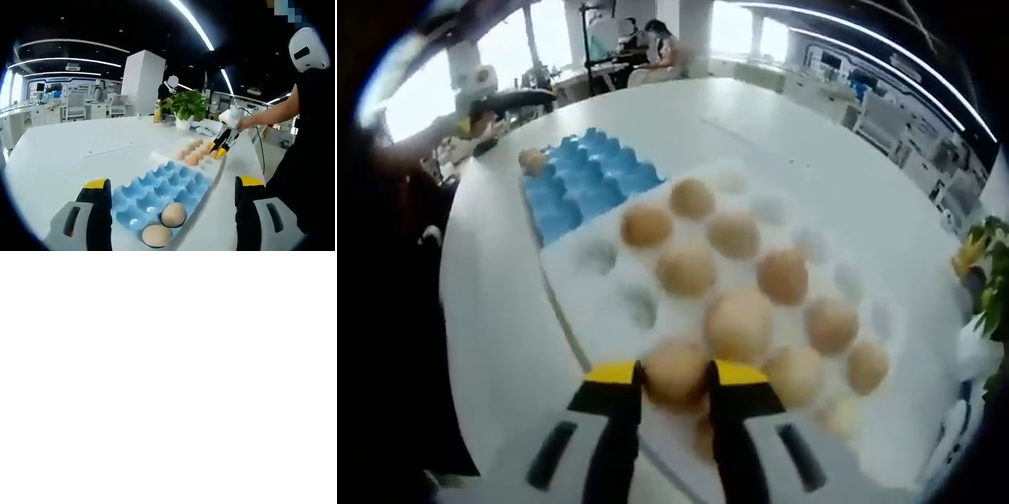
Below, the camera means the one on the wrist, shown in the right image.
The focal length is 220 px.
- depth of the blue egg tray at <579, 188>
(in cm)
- 21.9 cm
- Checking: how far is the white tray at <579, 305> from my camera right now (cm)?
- 14.3 cm
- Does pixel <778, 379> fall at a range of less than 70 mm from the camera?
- No
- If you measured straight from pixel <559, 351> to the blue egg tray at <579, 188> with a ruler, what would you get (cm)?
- 16.9 cm
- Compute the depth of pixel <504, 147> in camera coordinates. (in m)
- 0.410 m
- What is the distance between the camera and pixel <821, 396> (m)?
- 0.097 m
